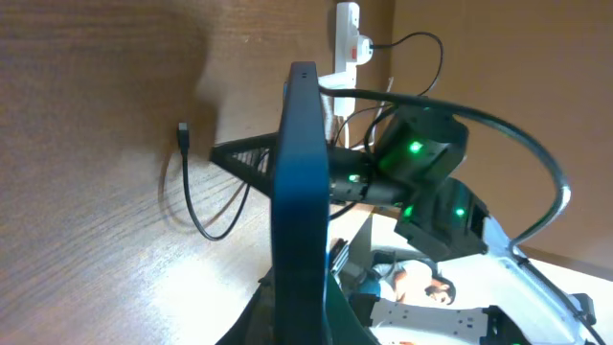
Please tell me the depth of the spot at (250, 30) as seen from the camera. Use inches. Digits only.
15
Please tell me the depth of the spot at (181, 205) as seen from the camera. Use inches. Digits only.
13
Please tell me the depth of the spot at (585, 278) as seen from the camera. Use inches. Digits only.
34
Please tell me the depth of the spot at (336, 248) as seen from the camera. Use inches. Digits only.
32
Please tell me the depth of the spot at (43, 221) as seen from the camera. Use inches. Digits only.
9
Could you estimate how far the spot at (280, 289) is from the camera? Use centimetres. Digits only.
6
